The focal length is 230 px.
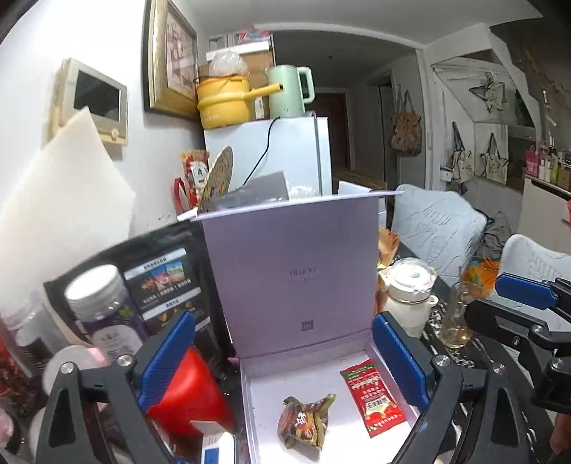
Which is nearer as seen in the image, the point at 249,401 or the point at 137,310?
the point at 137,310

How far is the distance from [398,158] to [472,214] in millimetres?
2029

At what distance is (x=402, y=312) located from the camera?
310 mm

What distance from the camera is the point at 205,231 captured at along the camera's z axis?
254mm

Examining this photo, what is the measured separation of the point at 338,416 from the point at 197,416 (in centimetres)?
20.1

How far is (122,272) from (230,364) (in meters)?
0.236

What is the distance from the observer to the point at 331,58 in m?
1.890

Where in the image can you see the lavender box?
(301, 455)

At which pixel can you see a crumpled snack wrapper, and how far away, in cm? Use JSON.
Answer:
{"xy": [305, 419], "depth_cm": 20.4}

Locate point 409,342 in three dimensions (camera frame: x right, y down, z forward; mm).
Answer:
(54, 47, 81)

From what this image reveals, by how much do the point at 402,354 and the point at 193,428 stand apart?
0.755 feet

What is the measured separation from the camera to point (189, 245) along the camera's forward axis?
27.7cm

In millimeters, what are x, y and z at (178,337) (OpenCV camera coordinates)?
(-50, 49, 92)

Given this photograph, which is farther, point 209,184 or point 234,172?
point 234,172

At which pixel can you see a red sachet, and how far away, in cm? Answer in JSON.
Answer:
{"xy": [372, 400], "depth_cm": 25.5}

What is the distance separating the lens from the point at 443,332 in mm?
335

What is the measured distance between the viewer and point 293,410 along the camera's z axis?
0.731 feet

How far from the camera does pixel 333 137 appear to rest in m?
3.542

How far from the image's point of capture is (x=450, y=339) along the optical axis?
0.321 metres

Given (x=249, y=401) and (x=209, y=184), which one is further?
(x=209, y=184)
